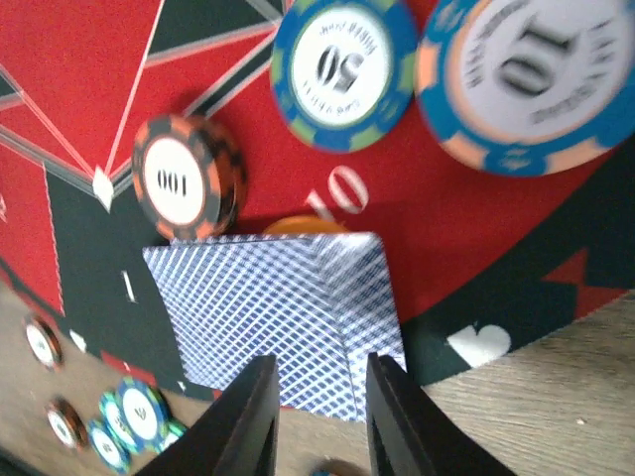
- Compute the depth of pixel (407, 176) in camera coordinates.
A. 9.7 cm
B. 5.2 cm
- A.
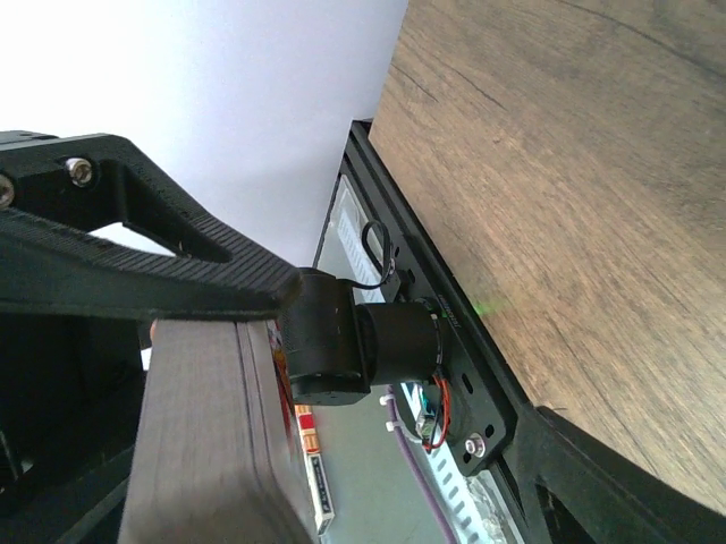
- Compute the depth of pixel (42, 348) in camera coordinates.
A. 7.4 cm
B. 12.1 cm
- B.
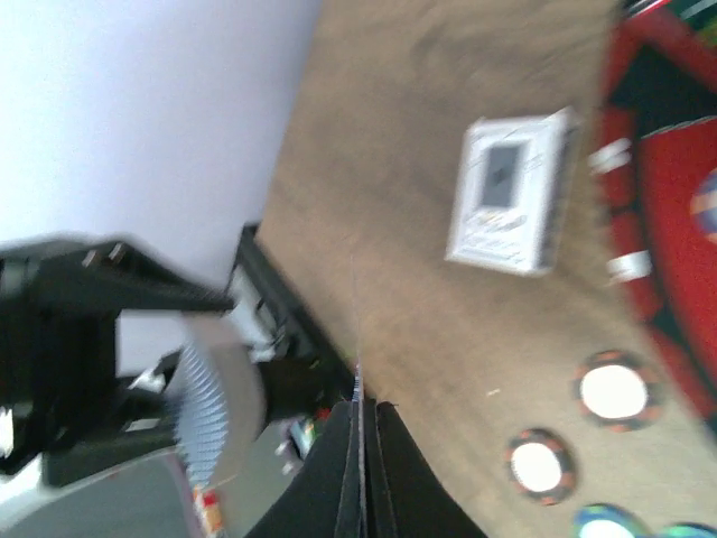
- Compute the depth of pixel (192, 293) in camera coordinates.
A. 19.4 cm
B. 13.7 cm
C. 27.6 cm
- A.
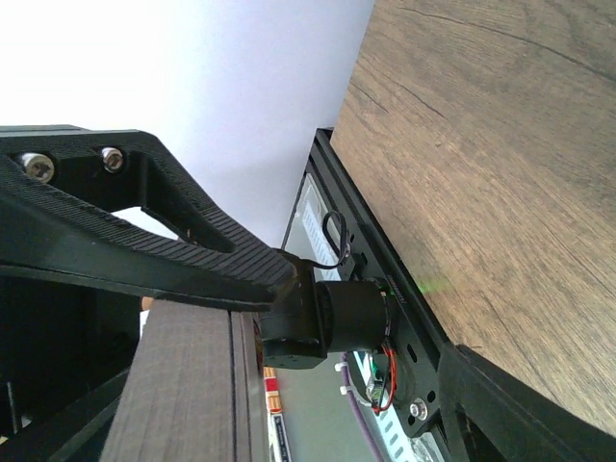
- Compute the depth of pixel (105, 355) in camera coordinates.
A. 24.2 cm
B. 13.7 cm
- B.
